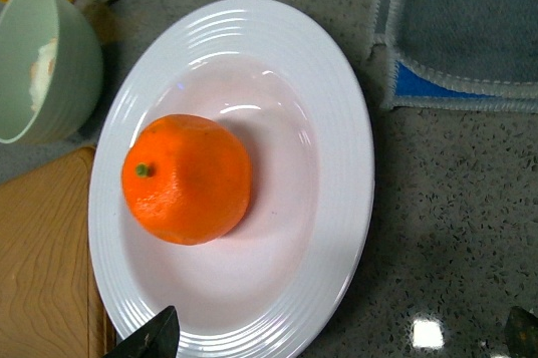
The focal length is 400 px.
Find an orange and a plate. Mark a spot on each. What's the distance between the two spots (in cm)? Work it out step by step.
Orange: pixel (186, 176), depth ≈ 20.3 cm
Plate: pixel (246, 62), depth ≈ 23.8 cm
Offset in the image plane ≈ 7.7 cm
Depth offset = 23.8 - 20.3 = 3.5 cm
Total distance = sqrt(offset in the image plane^2 + depth offset^2) = sqrt(7.7^2 + 3.5^2) = 8.5 cm
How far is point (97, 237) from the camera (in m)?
0.28
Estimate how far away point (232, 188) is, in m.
0.22
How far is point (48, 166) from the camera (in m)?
0.37
